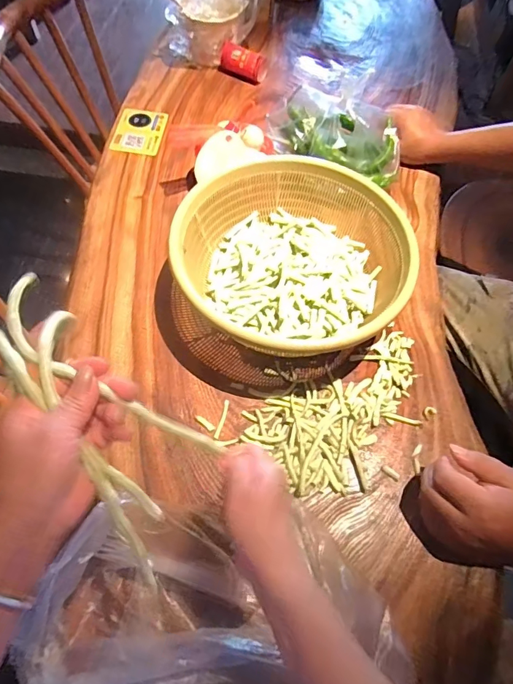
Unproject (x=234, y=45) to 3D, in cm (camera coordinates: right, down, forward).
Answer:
(-4.9, -64.3, 92.9)

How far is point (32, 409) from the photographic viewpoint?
0.921ft

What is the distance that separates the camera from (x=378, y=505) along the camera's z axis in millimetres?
518

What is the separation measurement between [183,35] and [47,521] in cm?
99.2

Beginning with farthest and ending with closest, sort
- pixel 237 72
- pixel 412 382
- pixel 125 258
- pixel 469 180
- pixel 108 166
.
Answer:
pixel 469 180 > pixel 237 72 > pixel 108 166 > pixel 125 258 > pixel 412 382

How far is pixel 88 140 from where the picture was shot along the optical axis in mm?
1147

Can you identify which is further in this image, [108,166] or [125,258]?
[108,166]

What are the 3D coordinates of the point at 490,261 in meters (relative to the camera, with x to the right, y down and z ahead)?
(0.613, -0.210, 1.122)

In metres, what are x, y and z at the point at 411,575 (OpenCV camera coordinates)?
(0.174, 0.262, 0.483)

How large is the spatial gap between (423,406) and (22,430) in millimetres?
490

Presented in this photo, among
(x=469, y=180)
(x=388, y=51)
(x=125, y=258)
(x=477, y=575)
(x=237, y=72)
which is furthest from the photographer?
(x=469, y=180)

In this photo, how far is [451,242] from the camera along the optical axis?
1.130 metres

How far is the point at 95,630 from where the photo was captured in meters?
0.444

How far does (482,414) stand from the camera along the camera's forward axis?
938 mm

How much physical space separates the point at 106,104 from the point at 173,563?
115.7 cm

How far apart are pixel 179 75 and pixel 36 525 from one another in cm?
96.4

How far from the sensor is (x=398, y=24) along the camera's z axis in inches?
43.69

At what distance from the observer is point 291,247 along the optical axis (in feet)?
2.145

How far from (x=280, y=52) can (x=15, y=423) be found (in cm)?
107.1

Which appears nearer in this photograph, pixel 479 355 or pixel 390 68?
pixel 479 355

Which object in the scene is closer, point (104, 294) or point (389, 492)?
point (389, 492)

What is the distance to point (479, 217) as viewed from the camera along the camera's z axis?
1137 mm

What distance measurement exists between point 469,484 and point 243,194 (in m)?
0.489
